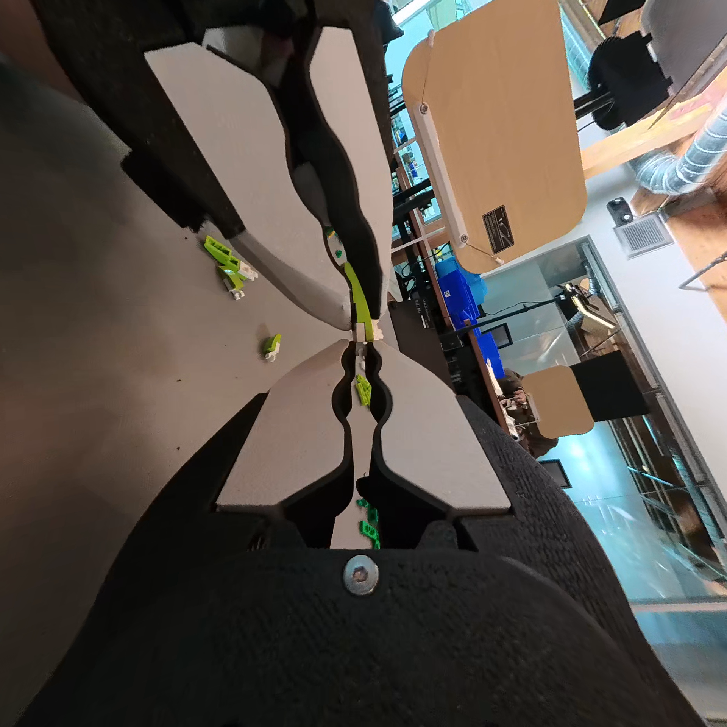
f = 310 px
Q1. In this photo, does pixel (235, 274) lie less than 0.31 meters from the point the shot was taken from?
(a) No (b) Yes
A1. b

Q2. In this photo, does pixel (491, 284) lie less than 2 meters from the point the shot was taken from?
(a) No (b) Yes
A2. a

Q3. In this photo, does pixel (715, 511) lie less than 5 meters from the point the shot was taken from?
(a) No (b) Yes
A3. b

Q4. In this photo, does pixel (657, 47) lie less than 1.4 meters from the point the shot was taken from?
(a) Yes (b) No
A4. a

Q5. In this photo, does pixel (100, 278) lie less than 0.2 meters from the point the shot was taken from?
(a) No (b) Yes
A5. b

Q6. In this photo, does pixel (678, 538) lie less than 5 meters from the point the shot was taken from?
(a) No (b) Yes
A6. b

